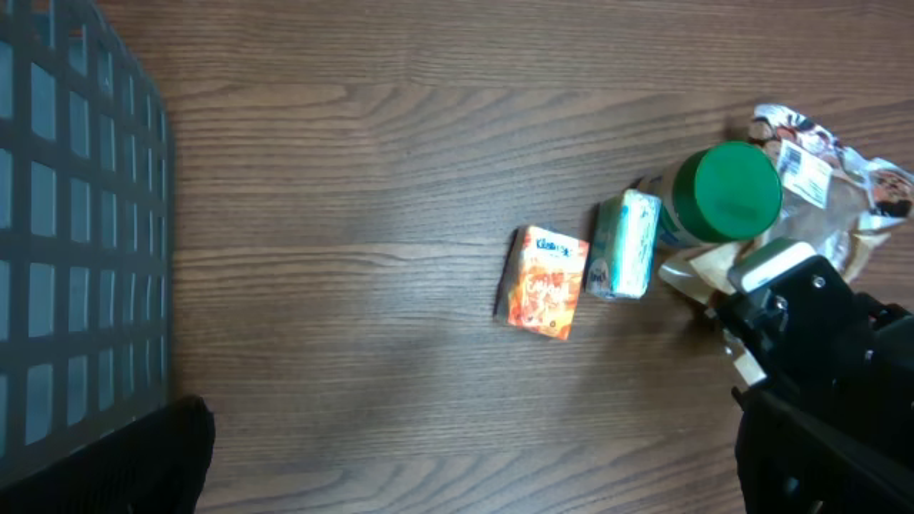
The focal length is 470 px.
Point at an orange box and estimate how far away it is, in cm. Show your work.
Position in the image: (544, 271)
Opposite edges: (529, 329), (556, 232)
Apparent size = sqrt((556 - 529)^2 + (329 - 232)^2) = 101 px
Physical size: about 7.3 cm
Distance from the camera = focal length * physical size / apparent size = 470 * 7.3 / 101 = 34.0 cm
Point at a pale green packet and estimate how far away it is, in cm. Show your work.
Position in the image: (620, 257)
Opposite edges: (614, 297), (631, 190)
Apparent size = sqrt((631 - 614)^2 + (297 - 190)^2) = 108 px
Physical size: about 7.6 cm
Distance from the camera = focal length * physical size / apparent size = 470 * 7.6 / 108 = 33.1 cm
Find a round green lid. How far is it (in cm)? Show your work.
Position in the image: (729, 180)
Opposite edges: (677, 212), (777, 176)
Apparent size = sqrt((777 - 677)^2 + (212 - 176)^2) = 106 px
Physical size: about 7.0 cm
Distance from the camera = focal length * physical size / apparent size = 470 * 7.0 / 106 = 31.0 cm
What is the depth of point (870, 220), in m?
0.37
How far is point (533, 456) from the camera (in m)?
0.35
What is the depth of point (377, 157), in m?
0.35
